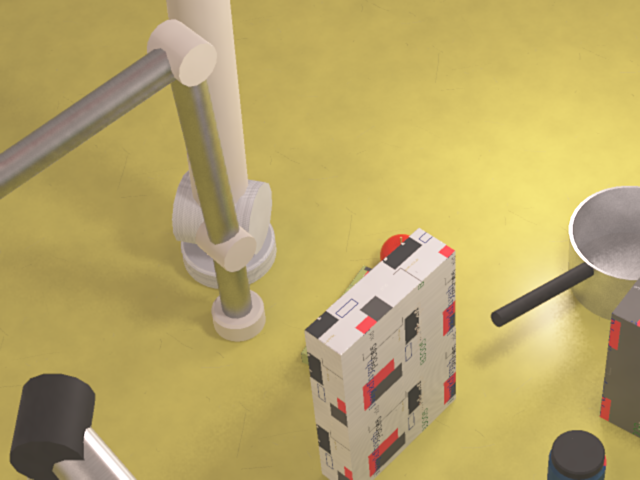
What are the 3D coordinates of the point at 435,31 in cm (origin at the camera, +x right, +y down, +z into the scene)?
(18.8, -34.0, 250.4)

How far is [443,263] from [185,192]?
468 mm

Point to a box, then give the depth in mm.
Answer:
(384, 359), 1797 mm

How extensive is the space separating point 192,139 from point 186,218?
29.7cm

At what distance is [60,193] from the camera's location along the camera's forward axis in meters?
2.319

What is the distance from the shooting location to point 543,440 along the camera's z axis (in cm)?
196.9

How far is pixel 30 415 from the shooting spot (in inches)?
46.90

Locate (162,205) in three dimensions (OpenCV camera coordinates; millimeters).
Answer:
(-235, -51, 2288)

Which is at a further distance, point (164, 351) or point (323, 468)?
point (164, 351)

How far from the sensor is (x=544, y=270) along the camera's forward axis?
2.155 metres

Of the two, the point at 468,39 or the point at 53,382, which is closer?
the point at 53,382

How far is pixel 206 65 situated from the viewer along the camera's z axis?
1.739 meters

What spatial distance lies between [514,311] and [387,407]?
0.722 feet

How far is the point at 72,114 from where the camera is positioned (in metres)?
1.707

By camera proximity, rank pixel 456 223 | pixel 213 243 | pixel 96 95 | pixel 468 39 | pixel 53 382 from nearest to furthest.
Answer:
1. pixel 53 382
2. pixel 96 95
3. pixel 213 243
4. pixel 456 223
5. pixel 468 39

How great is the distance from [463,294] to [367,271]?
13.7 centimetres

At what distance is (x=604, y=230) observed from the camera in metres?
2.178

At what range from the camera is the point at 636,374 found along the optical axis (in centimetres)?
187.4
